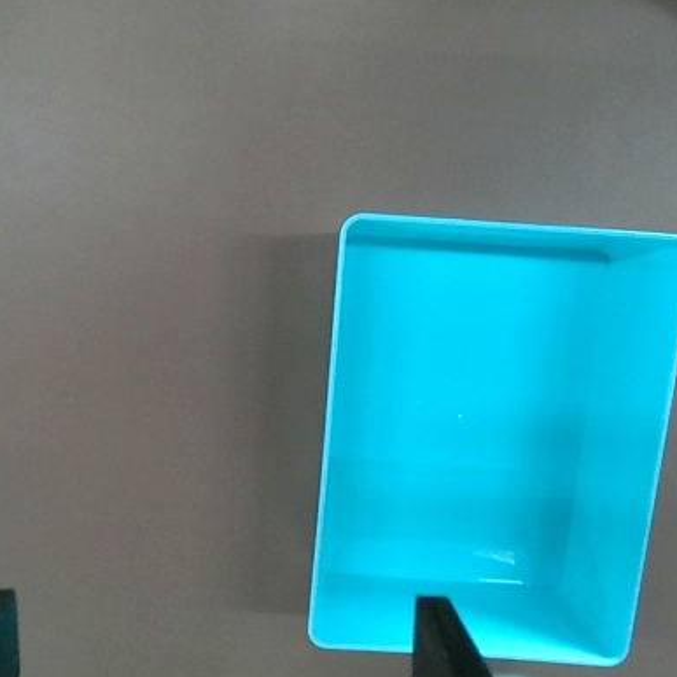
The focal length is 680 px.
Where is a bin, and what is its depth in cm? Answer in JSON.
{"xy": [499, 445], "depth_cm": 58.0}
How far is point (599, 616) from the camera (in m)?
0.531
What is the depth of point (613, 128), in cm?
53.3
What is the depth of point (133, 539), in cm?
60.1
